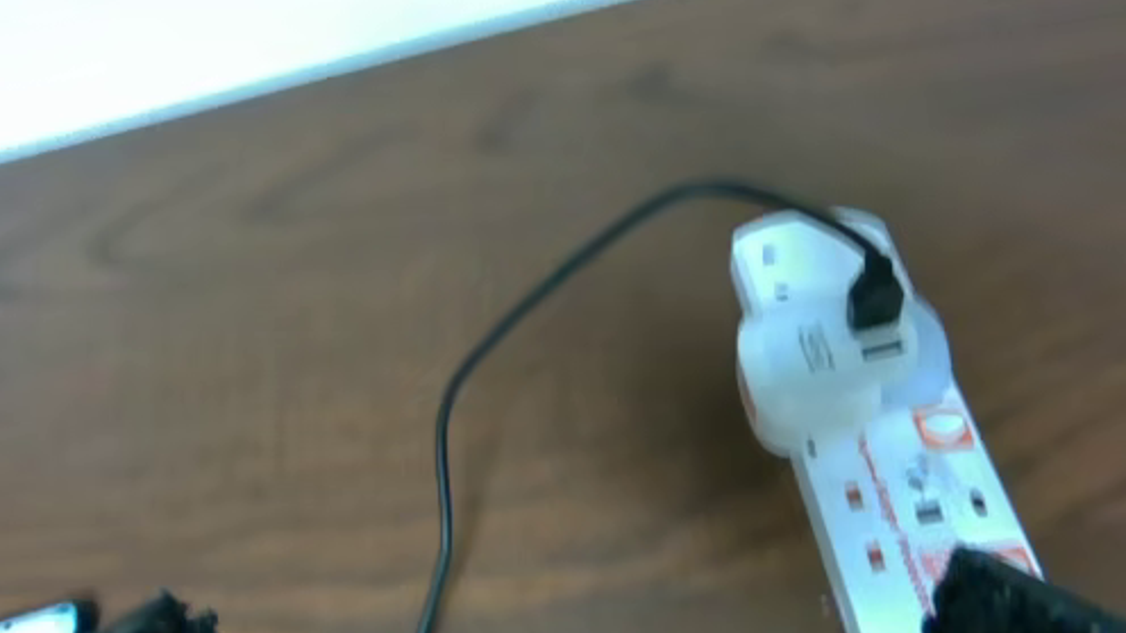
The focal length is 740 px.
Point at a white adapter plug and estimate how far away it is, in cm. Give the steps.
Location: (850, 395)
Opposite edges: (806, 506), (979, 436)
Size in pixels = √((979 - 806)² + (506 - 436)²) = 187 px
Real size ≈ 6.9 cm
Distance = focal length × real size / size in pixels = 740 × 6.9 / 187 = 27.3 cm
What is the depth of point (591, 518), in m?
0.307
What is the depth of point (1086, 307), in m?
0.308
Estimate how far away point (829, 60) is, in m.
0.399
